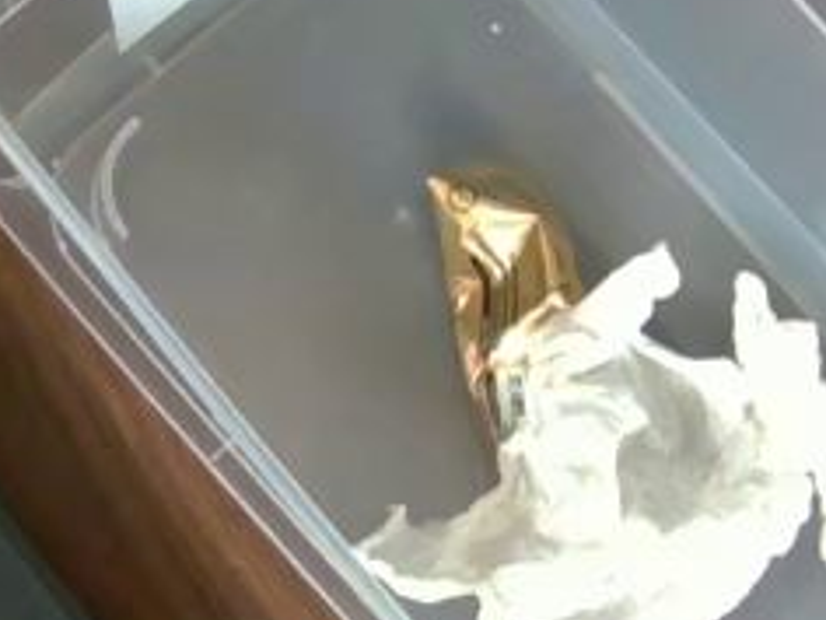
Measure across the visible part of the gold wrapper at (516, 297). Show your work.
Actual size ≈ 3.9 cm
Endpoints: (451, 309), (579, 286)
Size in the image = √((579 − 451)² + (309 − 286)²) = 130 px
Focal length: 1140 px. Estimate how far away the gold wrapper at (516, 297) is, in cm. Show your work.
Distance from the camera = focal length × actual size ÷ size in the image = 1140 × 3.9 ÷ 130 = 34.2 cm
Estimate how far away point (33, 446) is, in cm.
34.8
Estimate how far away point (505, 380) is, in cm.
33.0
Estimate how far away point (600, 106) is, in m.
0.372
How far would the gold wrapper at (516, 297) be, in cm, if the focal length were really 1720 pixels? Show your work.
Distance from the camera = focal length × actual size ÷ size in the image = 1720 × 3.9 ÷ 130 = 51.6 cm
